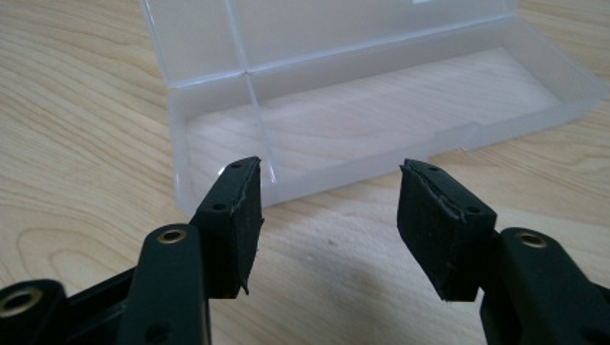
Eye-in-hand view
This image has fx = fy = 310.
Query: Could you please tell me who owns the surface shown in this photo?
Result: I'm sorry, but I can't tell from the photo who owns the surface.
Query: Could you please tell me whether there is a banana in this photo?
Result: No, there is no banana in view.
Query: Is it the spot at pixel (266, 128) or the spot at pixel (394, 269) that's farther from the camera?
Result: the spot at pixel (266, 128)
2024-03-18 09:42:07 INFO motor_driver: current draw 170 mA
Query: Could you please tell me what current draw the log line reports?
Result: The log line reports a current draw of 170 mA.
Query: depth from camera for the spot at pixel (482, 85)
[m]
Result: about 0.18 metres
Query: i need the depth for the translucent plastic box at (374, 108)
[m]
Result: about 0.18 metres
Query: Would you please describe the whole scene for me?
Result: An open, translucent plastic box with a divider inside sits on a light wood-grain surface. In the foreground, two black gripper jaws reach in from the left and right, with a gap between them.
